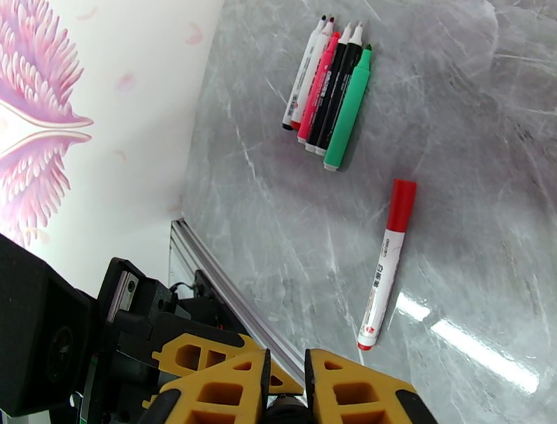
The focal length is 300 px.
Input: How far into the scene is the desk at (x=480, y=104), counting from the camera? Reply in plain English.
Output: 15.7 cm, roughly.
Input: Let me know the depth of the point at (x=479, y=260). Reply in plain English.
Output: About 16.4 cm.
Input: Find how much deeper the point at (x=218, y=59) is than the point at (x=514, y=213) in this image. Reply in plain English.
Output: Looks like 35.3 cm.
Input: So which is further, the point at (x=145, y=237) or the point at (x=337, y=78)? Reply in plain English.
Output: Probably the point at (x=145, y=237).
Input: Camera-to-point at (x=56, y=238) range? Reply in plain English.
Output: Maybe 53.8 cm.
Input: Can you tell how far the point at (x=92, y=138) is from the camera? Reply in plain English.
Output: The depth is 52.1 cm.
